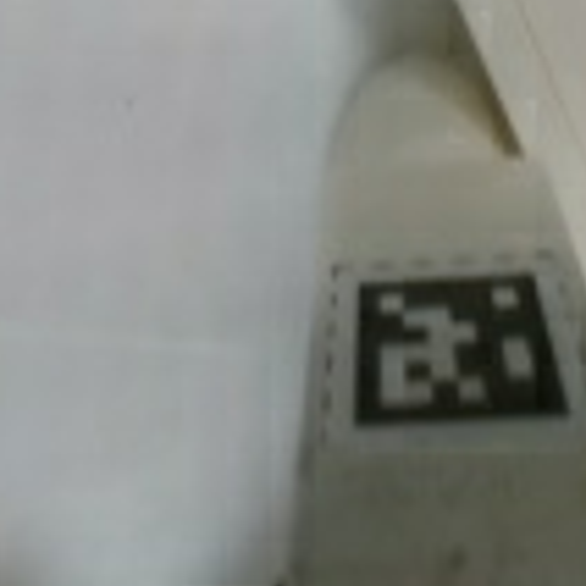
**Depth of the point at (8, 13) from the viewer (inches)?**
Approx. 5.8 in

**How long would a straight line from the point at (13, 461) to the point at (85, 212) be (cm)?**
Approx. 3.0 cm

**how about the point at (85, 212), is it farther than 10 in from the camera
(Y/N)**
N

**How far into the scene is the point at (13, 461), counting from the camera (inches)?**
Approx. 6.5 in

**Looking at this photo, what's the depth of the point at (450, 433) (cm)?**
Approx. 7.6 cm

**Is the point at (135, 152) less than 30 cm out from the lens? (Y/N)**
Y

